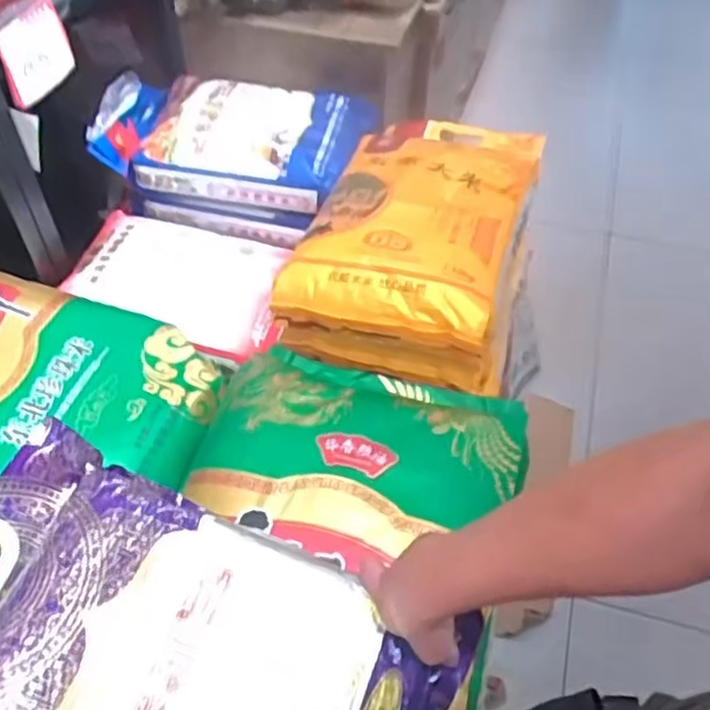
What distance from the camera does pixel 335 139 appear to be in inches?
52.89

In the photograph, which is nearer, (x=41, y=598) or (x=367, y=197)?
(x=41, y=598)

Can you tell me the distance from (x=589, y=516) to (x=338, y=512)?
377 mm

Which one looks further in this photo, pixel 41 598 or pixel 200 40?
pixel 200 40

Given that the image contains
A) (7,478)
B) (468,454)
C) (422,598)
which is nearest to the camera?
(422,598)

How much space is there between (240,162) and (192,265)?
21.1 centimetres

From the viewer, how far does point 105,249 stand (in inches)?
48.31

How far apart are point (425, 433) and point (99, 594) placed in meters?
0.390

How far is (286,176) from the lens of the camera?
1.294 meters

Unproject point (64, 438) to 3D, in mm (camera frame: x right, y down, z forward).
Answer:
(-281, 81, 702)

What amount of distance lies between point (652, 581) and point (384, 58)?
1.250 metres

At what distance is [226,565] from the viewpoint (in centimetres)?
65.1

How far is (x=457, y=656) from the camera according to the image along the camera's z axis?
2.081ft

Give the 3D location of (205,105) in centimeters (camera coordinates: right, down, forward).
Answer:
(-27.8, -46.4, 134.6)

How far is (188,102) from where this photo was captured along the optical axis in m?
1.352

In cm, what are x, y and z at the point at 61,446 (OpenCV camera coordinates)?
(-28.5, 8.8, 70.3)

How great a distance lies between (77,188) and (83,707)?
42.77 inches

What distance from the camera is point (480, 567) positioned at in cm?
48.0

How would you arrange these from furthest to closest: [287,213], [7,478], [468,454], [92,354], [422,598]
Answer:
[287,213]
[92,354]
[468,454]
[7,478]
[422,598]

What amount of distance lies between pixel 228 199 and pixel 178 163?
0.348ft

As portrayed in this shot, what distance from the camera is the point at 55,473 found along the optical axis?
0.708 m

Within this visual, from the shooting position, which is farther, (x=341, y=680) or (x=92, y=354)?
(x=92, y=354)

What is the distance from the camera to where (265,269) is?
1.229 meters
